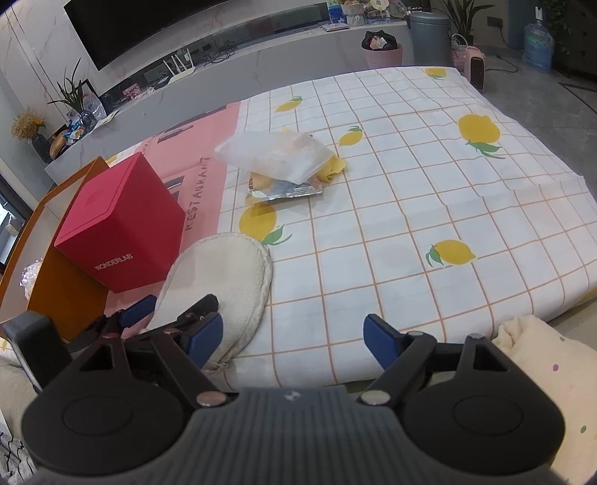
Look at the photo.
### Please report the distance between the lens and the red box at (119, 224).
approximately 238 mm

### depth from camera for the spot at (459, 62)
approximately 1131 mm

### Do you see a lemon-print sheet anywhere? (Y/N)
Y

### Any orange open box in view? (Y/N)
Y

